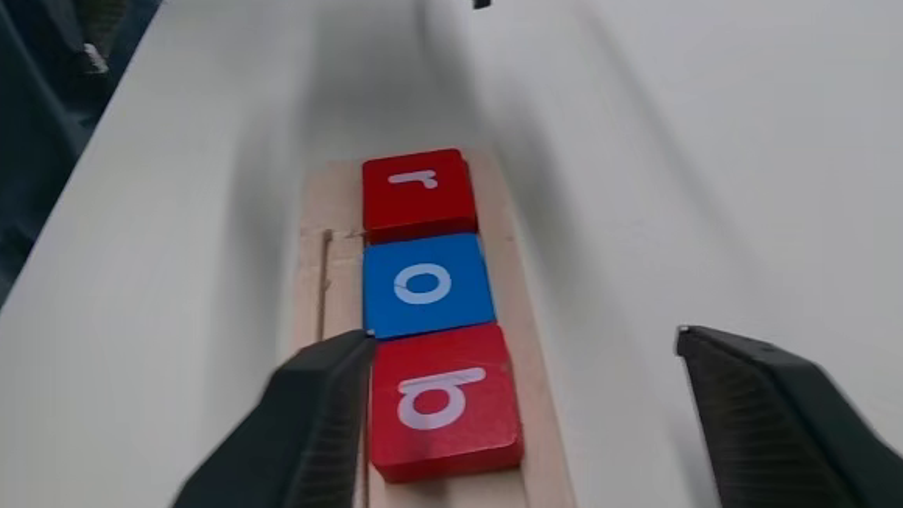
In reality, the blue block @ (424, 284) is 3.1 cm wide.
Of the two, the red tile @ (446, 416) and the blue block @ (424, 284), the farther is the blue block.
